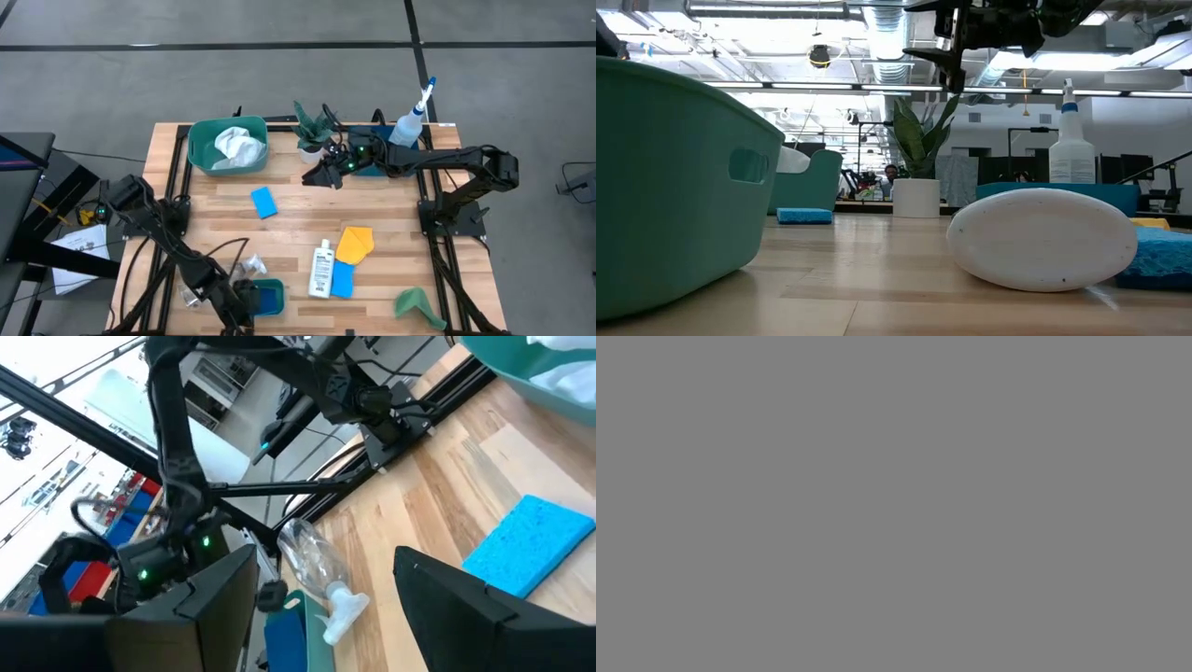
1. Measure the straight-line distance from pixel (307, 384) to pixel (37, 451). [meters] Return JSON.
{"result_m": 4.656}
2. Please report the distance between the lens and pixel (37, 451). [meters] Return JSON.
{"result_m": 3.746}
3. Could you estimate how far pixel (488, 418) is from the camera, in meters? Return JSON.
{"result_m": 0.436}
